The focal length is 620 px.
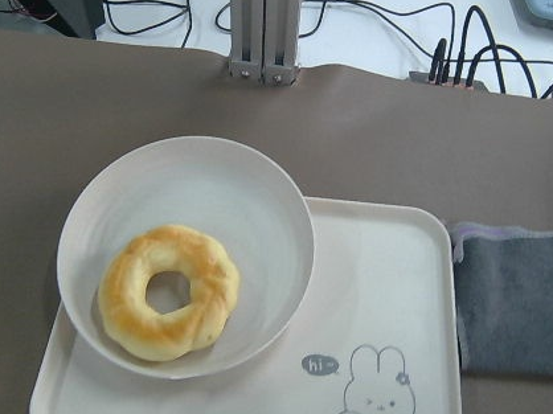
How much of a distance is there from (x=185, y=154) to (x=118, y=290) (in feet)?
0.448

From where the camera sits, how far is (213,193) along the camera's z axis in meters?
0.526

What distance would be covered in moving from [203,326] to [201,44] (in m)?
0.452

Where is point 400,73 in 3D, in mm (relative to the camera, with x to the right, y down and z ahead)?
(156, -168, 771)

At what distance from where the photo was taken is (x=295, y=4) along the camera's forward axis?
54.9 cm

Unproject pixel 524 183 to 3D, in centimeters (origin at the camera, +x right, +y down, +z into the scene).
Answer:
(22.7, -2.2, 55.8)

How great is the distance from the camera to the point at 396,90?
2.009 ft

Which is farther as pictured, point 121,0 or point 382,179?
point 121,0

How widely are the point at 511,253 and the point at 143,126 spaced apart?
1.136ft

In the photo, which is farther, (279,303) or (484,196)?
(484,196)

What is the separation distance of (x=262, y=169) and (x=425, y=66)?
1.165 feet

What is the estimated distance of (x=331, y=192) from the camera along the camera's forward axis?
1.784 ft

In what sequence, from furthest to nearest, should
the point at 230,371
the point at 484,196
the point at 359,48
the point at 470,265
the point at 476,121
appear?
the point at 359,48 > the point at 476,121 > the point at 484,196 > the point at 470,265 > the point at 230,371

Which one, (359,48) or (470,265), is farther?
(359,48)

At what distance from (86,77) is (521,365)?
471 mm

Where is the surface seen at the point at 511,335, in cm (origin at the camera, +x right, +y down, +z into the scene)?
(17.9, 9.8, 46.6)

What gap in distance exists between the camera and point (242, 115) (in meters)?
0.590

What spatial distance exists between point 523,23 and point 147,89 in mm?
530

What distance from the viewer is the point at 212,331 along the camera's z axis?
45.0 centimetres

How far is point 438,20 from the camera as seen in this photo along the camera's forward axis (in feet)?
2.709

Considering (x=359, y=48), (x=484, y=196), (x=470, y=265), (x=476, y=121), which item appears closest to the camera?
(x=470, y=265)

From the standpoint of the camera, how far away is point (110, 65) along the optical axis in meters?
0.618

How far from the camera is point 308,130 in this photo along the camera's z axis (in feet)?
1.909
